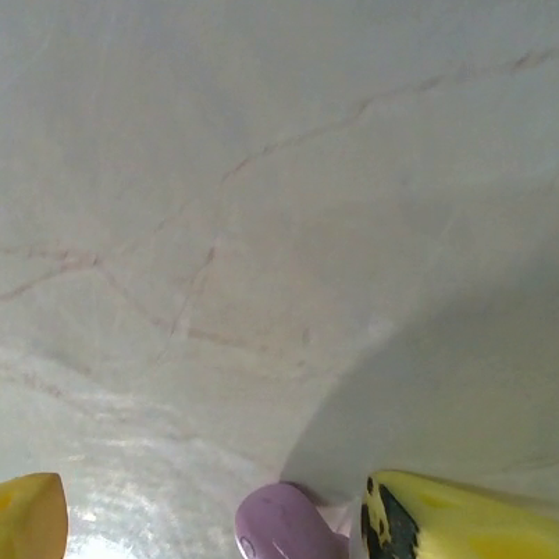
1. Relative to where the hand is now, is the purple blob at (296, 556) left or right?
Right
